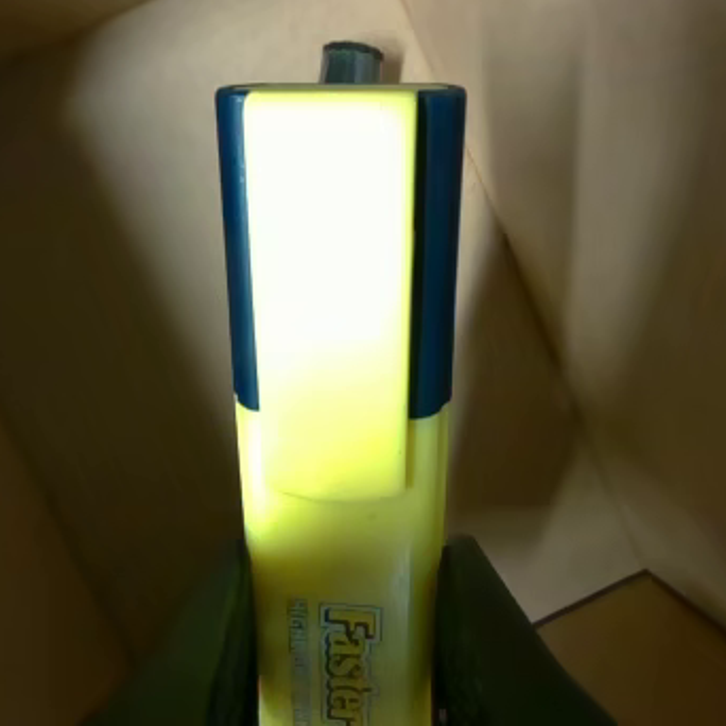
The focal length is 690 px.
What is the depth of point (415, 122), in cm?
6.1
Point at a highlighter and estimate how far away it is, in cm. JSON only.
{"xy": [338, 145], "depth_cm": 6.1}
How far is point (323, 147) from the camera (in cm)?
6.1
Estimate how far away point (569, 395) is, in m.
0.17
